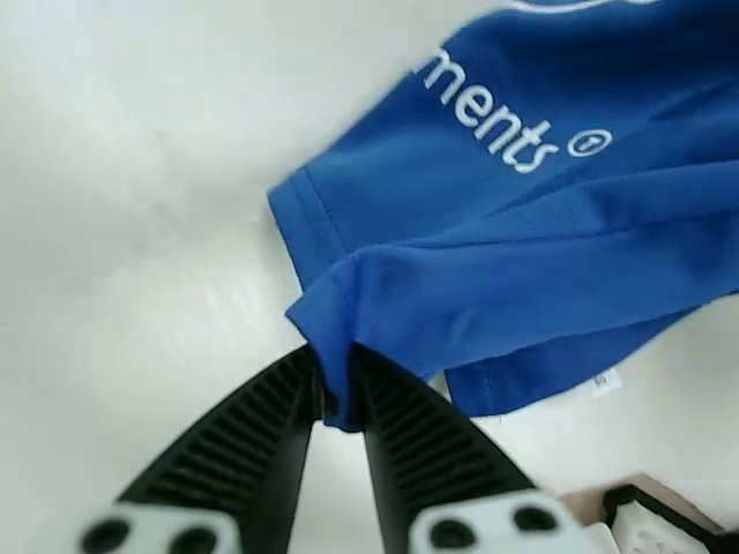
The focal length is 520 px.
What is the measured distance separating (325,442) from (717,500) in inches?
7.83

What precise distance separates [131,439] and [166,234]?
11.2 centimetres

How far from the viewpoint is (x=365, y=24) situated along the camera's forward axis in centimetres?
20.3

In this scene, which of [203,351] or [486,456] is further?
[203,351]

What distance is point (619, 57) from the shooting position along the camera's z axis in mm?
192

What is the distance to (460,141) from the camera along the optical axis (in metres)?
0.206

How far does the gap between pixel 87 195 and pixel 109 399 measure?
0.334ft

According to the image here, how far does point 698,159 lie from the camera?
194 mm

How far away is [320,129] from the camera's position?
0.708ft

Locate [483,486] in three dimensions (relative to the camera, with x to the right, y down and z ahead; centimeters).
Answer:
(1.8, 3.4, 8.5)

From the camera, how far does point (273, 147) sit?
0.219 m

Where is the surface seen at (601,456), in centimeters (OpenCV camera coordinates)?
(11.3, 8.8, 25.6)

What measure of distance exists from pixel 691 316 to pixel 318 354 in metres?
0.189

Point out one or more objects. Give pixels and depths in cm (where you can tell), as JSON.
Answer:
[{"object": "shirt", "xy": [520, 266]}, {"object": "small white tag", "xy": [606, 382], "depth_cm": 24.3}, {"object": "tabletop", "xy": [140, 173], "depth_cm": 22.5}]

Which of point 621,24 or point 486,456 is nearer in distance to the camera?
point 486,456

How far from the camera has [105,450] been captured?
10.62 inches

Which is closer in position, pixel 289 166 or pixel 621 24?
pixel 621 24

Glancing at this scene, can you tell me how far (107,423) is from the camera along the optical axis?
0.264 meters
